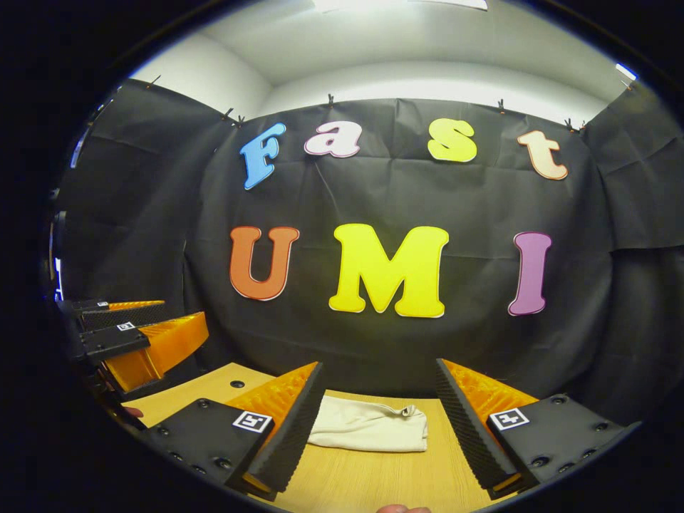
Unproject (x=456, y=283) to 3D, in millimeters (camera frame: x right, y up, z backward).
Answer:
(333, -89, -604)

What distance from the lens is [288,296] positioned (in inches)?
28.94

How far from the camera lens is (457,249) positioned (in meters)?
0.617

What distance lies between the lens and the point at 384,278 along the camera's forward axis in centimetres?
66.0

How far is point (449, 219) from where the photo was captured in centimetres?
63.9

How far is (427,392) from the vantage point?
59.4cm

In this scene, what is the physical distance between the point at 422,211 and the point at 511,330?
0.532 meters

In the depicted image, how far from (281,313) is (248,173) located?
0.612 metres

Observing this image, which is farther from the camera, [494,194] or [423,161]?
[423,161]

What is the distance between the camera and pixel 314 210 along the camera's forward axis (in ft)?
2.449

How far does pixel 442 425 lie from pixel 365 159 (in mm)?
1006

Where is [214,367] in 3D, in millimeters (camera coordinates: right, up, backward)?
(-621, -559, -815)

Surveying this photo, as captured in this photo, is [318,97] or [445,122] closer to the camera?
[445,122]

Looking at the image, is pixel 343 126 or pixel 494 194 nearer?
pixel 494 194

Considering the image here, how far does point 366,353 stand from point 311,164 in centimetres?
75.4

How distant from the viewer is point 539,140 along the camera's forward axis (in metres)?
0.559

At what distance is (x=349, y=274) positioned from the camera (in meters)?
0.690
